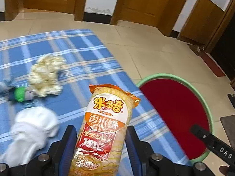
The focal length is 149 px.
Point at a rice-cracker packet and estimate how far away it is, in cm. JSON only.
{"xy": [104, 136], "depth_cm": 10.6}
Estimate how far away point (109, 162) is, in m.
0.099
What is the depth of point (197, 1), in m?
1.519
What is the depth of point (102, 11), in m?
1.605
